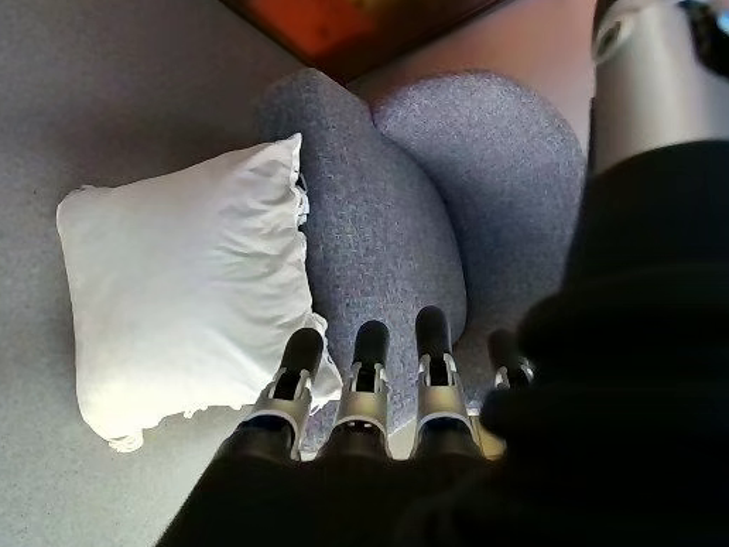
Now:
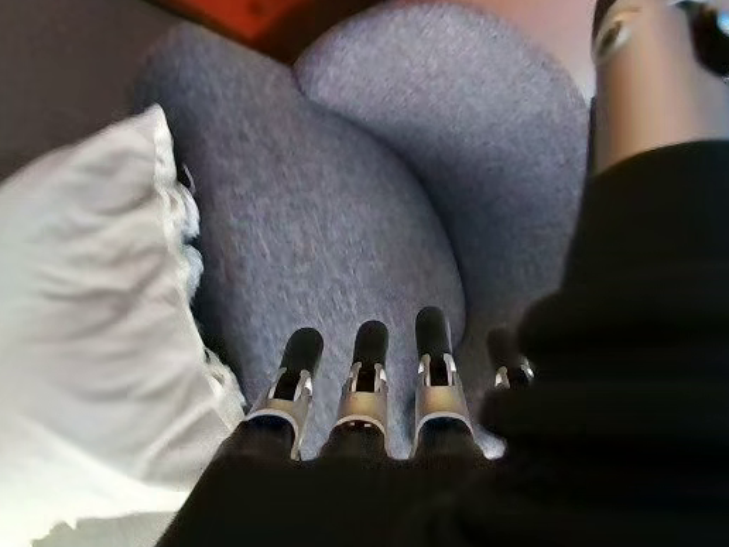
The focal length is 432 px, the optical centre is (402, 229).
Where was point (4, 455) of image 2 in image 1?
[184, 351]
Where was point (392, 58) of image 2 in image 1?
[446, 109]
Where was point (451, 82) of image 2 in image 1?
[485, 132]
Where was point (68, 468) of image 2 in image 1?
[230, 363]
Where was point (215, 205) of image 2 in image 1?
[322, 205]
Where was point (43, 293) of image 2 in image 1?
[225, 249]
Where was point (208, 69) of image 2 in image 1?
[324, 105]
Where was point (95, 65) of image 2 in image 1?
[200, 68]
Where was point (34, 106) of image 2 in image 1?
[158, 97]
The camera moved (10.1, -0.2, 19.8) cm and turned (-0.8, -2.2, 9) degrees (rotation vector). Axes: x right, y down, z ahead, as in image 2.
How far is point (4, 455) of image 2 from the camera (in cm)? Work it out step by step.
Match in image 1: (184, 351)
Lens distortion: small
Corrected for the turn = (184, 351) rotated by (0.8, 2.2, -9) degrees = (226, 373)
Parallax in x = 226 - 4 = 222 px
Pixels from centre = 226 - 402 = -176 px
Depth = (focal length × move right - pixels from centre × move ahead) / parallax = (432 × 10.1 - (-176) × 19.8) / 222 = (4363.2 - (-3484.8)) / 222 = 7848 / 222 = 35.4 cm
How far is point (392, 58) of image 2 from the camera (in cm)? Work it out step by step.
Match in image 1: (446, 109)
Lens distortion: small
Corrected for the turn = (446, 109) rotated by (0.8, 2.2, -9) degrees = (443, 95)
Parallax in x = 443 - 392 = 51 px
Pixels from centre = 443 - 402 = 41 px
Depth = (focal length × move right - pixels from centre × move ahead) / parallax = (432 × 10.1 - 41 × 19.8) / 51 = (4363.2 - 811.8) / 51 = 3551.4 / 51 = 69.6 cm
